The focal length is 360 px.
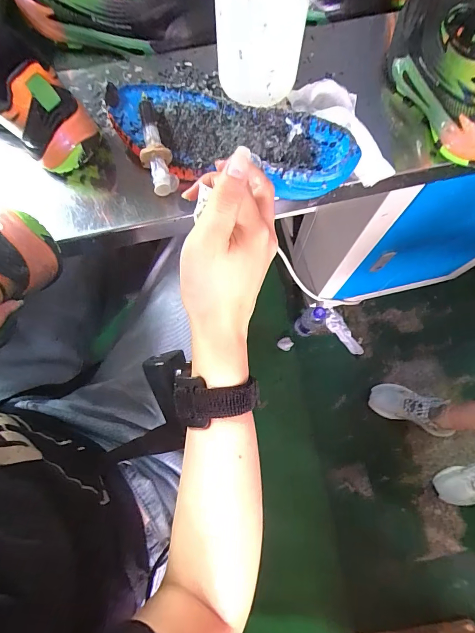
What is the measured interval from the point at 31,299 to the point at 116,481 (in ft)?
0.804

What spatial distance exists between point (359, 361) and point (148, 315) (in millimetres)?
786

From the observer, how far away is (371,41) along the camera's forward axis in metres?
0.476

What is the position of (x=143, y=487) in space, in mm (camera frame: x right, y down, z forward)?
(-98, 178, 370)

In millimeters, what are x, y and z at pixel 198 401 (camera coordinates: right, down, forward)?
(-27, 59, 246)

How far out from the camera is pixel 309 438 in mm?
1029

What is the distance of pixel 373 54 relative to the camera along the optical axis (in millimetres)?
485

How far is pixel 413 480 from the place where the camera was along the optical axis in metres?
0.990

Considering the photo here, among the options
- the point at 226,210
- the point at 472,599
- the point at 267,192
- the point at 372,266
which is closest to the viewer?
the point at 226,210

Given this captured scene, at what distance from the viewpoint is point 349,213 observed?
80.8 centimetres

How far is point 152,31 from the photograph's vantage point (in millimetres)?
443

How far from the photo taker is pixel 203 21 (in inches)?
17.08

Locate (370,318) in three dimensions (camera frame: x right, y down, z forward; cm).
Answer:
(41.3, 0.7, 110.7)

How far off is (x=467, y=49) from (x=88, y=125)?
38.1 centimetres

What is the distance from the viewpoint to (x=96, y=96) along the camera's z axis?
16.91 inches

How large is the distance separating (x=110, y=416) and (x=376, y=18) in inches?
23.87

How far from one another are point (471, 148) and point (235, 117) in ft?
0.832

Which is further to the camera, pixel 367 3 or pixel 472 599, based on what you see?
pixel 472 599

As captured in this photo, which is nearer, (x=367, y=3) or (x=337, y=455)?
(x=367, y=3)

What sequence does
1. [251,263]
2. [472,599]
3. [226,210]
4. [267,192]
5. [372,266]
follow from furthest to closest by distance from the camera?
[472,599], [372,266], [267,192], [251,263], [226,210]

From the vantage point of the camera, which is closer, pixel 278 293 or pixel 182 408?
pixel 182 408

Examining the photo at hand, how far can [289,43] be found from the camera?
0.437m

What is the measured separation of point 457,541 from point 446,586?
11.3cm
